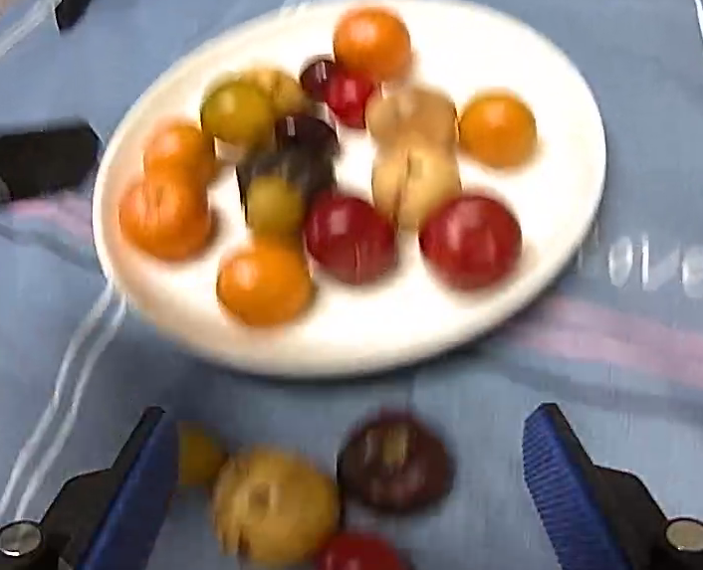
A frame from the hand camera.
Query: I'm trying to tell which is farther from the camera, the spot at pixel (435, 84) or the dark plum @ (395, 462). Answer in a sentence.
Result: Of the two, the spot at pixel (435, 84) and the dark plum @ (395, 462), the farther is the spot at pixel (435, 84).
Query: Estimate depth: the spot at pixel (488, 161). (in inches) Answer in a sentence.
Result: Looking through the camera, the spot at pixel (488, 161) is about 11.0 inches away.
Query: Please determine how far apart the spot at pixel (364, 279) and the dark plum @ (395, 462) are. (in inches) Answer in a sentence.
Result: The estimated distance from the dark plum @ (395, 462) to the spot at pixel (364, 279) is 3.1 inches.
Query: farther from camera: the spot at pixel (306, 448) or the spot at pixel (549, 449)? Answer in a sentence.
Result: Comparing the spot at pixel (306, 448) with the spot at pixel (549, 449), the object at greater depth is the spot at pixel (306, 448).
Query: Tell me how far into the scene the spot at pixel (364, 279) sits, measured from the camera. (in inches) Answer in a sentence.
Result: Relative to the camera, the spot at pixel (364, 279) sits at a depth of 10.0 inches.
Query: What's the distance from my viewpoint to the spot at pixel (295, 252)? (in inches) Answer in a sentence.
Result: The range from the camera to the spot at pixel (295, 252) is 10.0 inches.
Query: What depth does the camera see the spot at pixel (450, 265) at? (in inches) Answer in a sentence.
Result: In camera coordinates, the spot at pixel (450, 265) has a depth of 9.2 inches.
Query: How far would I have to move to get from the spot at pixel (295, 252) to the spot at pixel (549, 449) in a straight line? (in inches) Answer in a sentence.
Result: The 3D distance between the spot at pixel (295, 252) and the spot at pixel (549, 449) comes to 6.6 inches.
